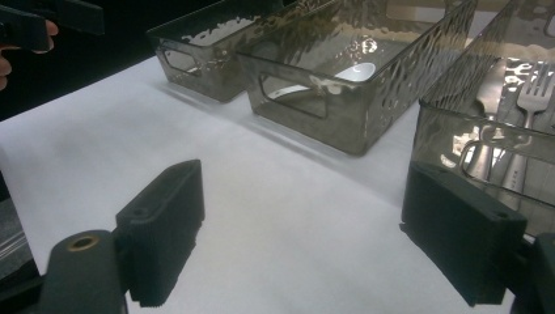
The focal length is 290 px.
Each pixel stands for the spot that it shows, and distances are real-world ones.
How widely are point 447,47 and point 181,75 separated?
1.111 feet

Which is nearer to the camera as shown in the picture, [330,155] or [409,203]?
[409,203]

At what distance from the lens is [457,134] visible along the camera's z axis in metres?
0.17

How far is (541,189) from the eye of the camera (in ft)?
0.53

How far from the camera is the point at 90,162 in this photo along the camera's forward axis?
31.9 cm

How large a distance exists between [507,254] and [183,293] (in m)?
0.18

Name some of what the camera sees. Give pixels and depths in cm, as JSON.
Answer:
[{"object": "metal fork", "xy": [534, 98], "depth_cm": 28.1}]

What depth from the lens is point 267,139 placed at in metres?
0.30

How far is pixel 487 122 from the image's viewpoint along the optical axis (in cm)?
15.7

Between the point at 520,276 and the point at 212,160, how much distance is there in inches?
10.17

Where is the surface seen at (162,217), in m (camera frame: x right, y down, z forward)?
(-0.027, 0.014, 0.067)

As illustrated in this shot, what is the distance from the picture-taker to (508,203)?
0.580 ft

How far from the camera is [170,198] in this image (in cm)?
7.2

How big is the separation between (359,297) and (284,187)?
0.346 ft

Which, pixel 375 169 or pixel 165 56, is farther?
pixel 165 56

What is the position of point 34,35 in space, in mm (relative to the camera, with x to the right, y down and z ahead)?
(-169, -84, 197)

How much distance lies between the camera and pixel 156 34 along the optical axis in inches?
15.96

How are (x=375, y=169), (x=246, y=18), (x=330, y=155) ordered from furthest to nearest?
(x=246, y=18) > (x=330, y=155) > (x=375, y=169)
